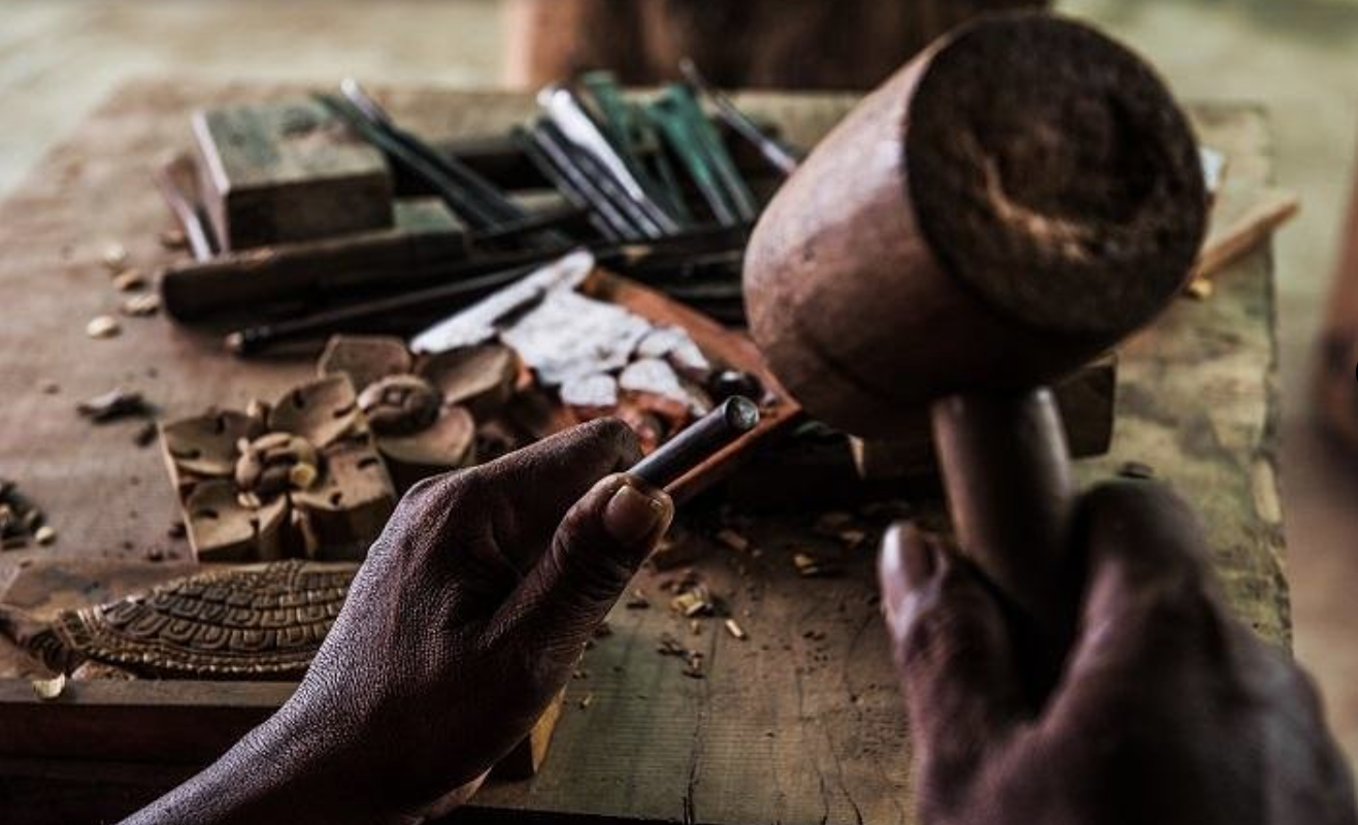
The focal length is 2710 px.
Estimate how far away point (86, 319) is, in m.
1.30
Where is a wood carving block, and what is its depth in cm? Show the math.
Position in the image: (1070, 398)
Opposite edges: (856, 466), (1114, 398)
Apparent size = √((1114 - 856)² + (466 - 398)²) = 267 px
Actual size ≈ 11.2 cm
Depth = focal length · actual size / apparent size = 2710 · 11.2 / 267 = 113.7 cm
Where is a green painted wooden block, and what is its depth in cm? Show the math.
Position in the image: (288, 175)
Opposite edges: (198, 157), (391, 196)
Apparent size = √((391 - 198)² + (196 - 157)²) = 197 px
Actual size ≈ 9.7 cm
Depth = focal length · actual size / apparent size = 2710 · 9.7 / 197 = 133.4 cm
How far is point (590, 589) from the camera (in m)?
0.92
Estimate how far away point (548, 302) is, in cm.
123.2
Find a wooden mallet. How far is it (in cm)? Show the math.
Position in the image: (984, 274)
Opposite edges: (1022, 13), (1037, 688)
Apparent size = √((1037 - 1022)² + (688 - 13)²) = 675 px
Actual size ≈ 21.1 cm
Depth = focal length · actual size / apparent size = 2710 · 21.1 / 675 = 84.7 cm
